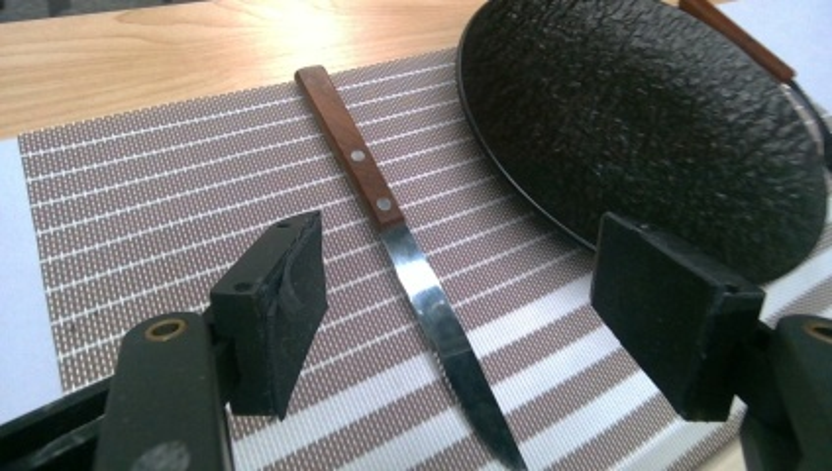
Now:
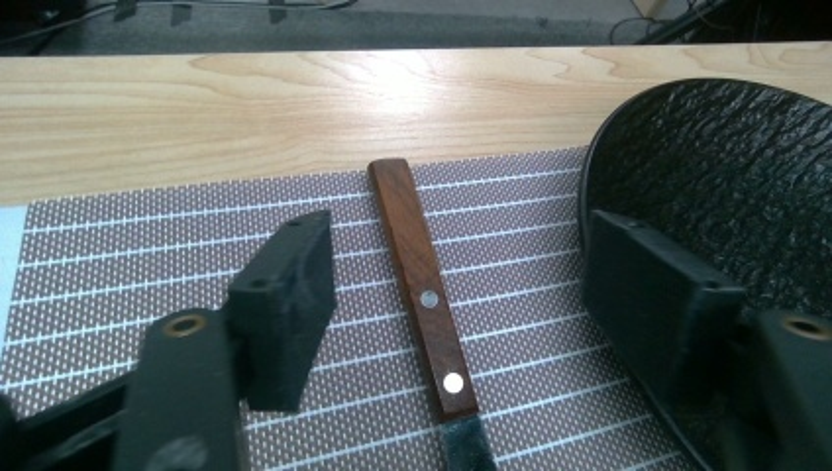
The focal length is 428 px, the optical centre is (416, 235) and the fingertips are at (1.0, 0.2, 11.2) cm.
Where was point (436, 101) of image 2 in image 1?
[341, 28]
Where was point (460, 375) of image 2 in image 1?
[388, 199]
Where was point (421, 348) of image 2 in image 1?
[358, 193]
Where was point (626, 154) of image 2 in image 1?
[490, 40]
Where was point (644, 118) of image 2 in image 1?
[502, 14]
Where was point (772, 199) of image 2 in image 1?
[603, 65]
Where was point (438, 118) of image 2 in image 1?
[344, 40]
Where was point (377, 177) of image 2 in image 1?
[304, 82]
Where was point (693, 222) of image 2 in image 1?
[546, 86]
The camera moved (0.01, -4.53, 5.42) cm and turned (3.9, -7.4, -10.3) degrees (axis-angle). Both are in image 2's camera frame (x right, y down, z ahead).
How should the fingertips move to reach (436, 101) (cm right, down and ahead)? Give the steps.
Same point in image 1: (341, 28)
Lens distortion: small
Corrected for the turn = (341, 28) rotated by (-3.9, 7.4, 10.3) degrees = (432, 60)
Shift in y = 60 - 101 = -41 px
Pixels from centre = 60 - 235 = -175 px
Depth = (focal length * move down - pixels from centre * move ahead) / shift = (428 * (-4.53) - (-175) * 5.42) / (-41) = (-1938.84 - (-948.5)) / (-41) = -990.34 / (-41) = 24.2 cm
Right of the camera = (x - centre x) * depth / focal length = (436 - 416) * 24.2 / 428 = 1.1 cm
Down from the camera = (y - centre y) * depth / focal length = (101 - 235) * 24.2 / 428 = -7.6 cm
Offset = (right, down, depth) - fingertips = (1.1, -7.6, 24.2) - (1.0, 0.2, 11.2) = (0.1, -7.8, 13.0) cm
Between the fingers? no
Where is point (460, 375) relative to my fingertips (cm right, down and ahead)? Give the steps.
Same point in image 1: (388, 199)
Lens distortion: small
Corrected for the turn = (388, 199) rotated by (-3.9, 7.4, 10.3) degrees = (447, 229)
Shift in y = 229 - 375 = -146 px
Pixels from centre = 229 - 235 = -6 px
Depth = (focal length * move down - pixels from centre * move ahead) / shift = (428 * (-4.53) - (-6) * 5.42) / (-146) = (-1938.84 - (-32.52)) / (-146) = -1906.32 / (-146) = 13.1 cm
Right of the camera = (x - centre x) * depth / focal length = (460 - 416) * 13.1 / 428 = 1.3 cm
Down from the camera = (y - centre y) * depth / focal length = (375 - 235) * 13.1 / 428 = 4.3 cm
Offset = (right, down, depth) - fingertips = (1.3, 4.3, 13.1) - (1.0, 0.2, 11.2) = (0.3, 4.1, 1.9) cm
Between the fingers? no
